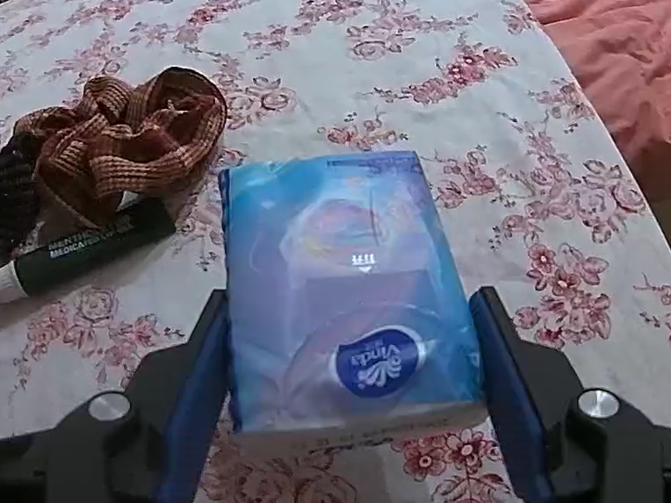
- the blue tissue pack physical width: 5cm.
